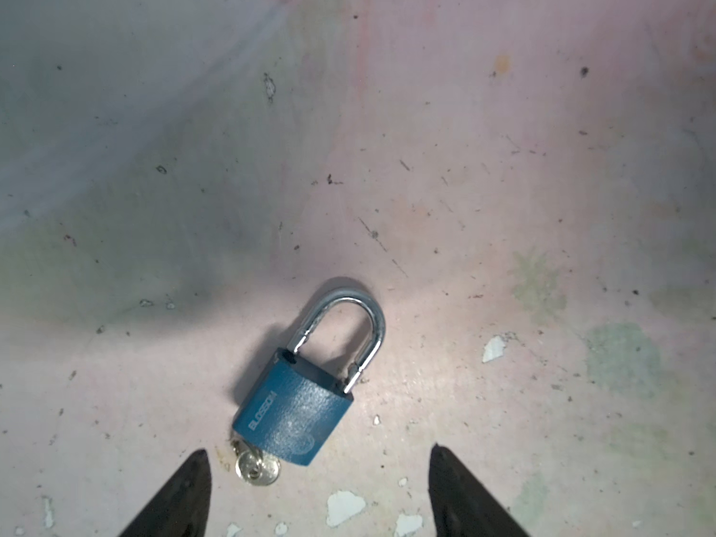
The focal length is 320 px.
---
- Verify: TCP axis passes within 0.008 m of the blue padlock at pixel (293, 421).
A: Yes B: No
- B
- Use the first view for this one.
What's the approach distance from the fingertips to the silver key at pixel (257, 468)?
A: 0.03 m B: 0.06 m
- A
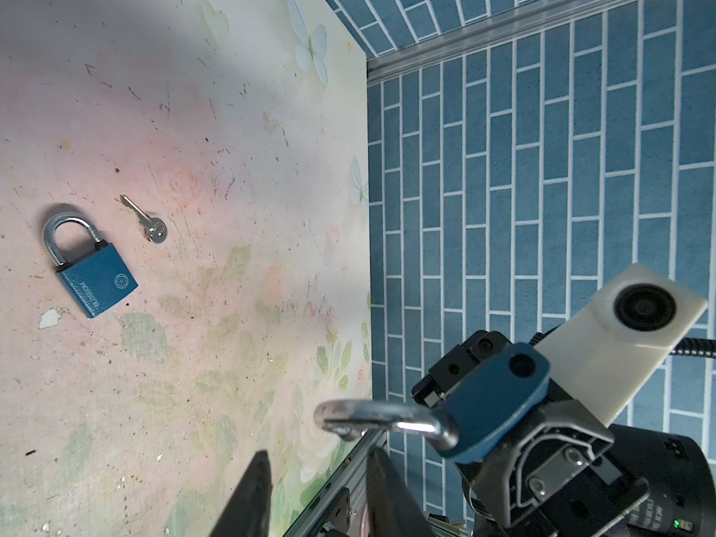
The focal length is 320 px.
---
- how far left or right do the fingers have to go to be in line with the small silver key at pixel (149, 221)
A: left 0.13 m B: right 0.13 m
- A
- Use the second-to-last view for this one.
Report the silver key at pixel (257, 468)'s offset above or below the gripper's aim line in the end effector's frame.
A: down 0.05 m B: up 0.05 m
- A
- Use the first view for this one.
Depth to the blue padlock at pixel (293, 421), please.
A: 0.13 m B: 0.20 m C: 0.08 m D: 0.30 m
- A
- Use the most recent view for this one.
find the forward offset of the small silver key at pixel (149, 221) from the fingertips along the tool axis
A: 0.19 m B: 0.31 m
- A
